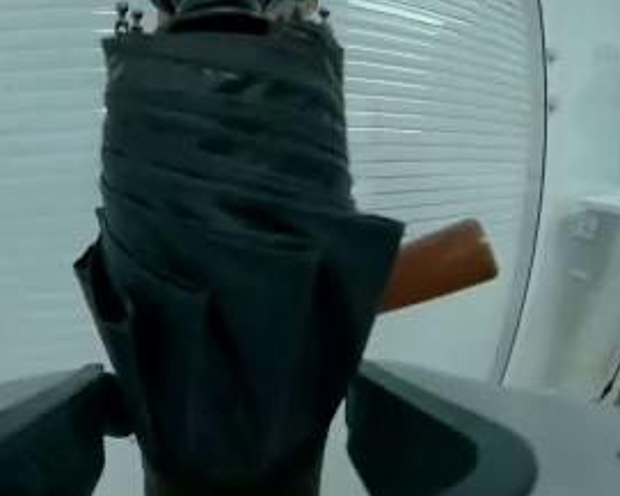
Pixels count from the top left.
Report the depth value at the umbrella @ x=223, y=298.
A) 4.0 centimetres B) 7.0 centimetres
B
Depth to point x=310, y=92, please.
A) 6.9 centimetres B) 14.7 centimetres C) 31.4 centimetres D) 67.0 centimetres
A
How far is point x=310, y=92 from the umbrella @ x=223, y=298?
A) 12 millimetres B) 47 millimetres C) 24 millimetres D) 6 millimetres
B
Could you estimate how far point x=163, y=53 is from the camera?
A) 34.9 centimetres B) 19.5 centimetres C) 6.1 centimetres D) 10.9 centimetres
C
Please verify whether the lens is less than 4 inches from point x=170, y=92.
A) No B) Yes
B
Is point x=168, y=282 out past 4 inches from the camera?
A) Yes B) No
B
